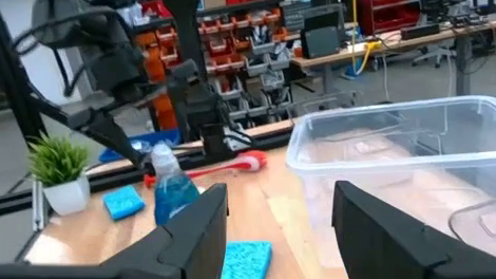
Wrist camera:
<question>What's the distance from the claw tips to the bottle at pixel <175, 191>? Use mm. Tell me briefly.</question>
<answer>I'd put it at 352 millimeters.</answer>
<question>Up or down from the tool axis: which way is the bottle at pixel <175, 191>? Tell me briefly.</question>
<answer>Shift down.</answer>
